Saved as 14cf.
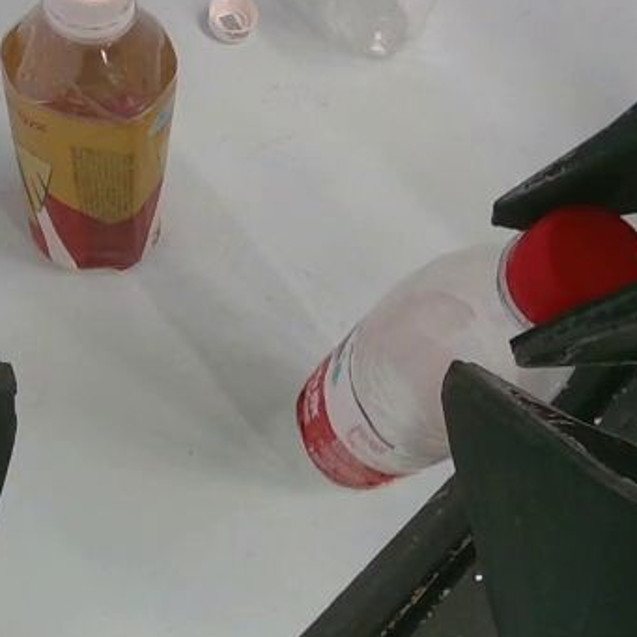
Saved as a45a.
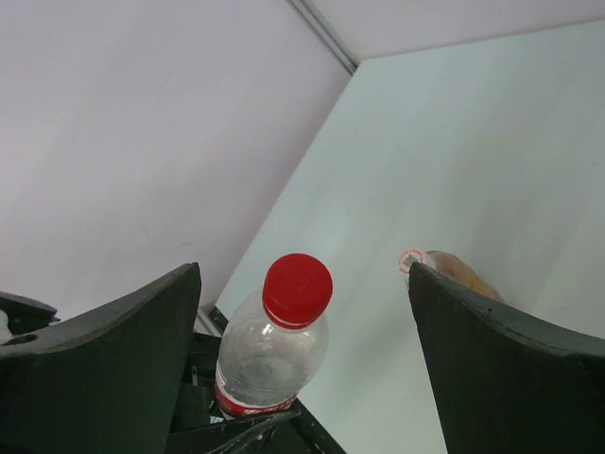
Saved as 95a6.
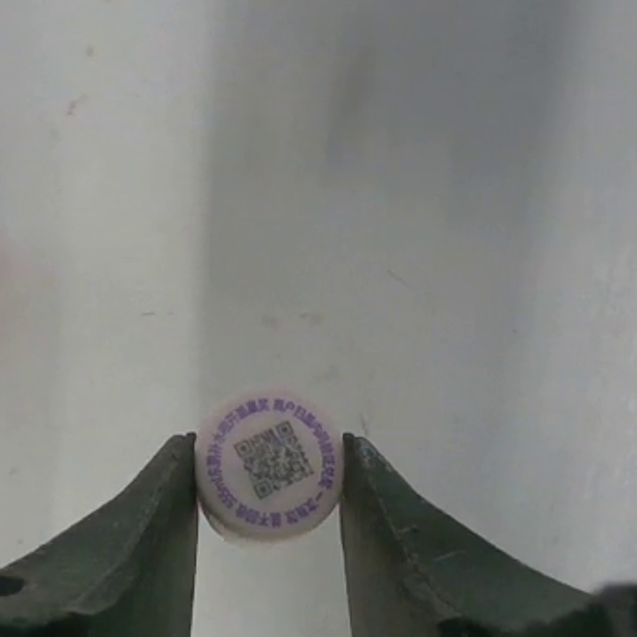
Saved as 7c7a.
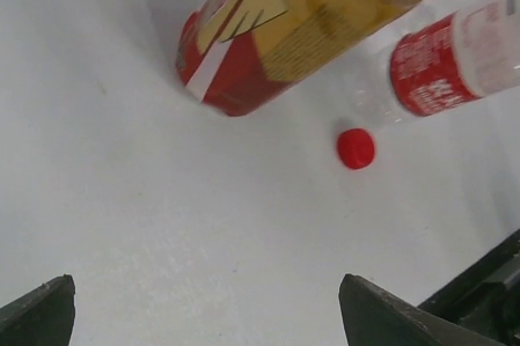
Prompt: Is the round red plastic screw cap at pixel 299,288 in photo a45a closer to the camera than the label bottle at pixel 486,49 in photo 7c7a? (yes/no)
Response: yes

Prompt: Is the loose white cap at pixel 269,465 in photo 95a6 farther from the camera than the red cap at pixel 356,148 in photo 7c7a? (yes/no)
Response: no

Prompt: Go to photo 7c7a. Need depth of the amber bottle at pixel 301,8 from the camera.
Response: 8.0 inches

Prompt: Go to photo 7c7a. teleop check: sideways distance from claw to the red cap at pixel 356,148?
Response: right: 4.5 inches

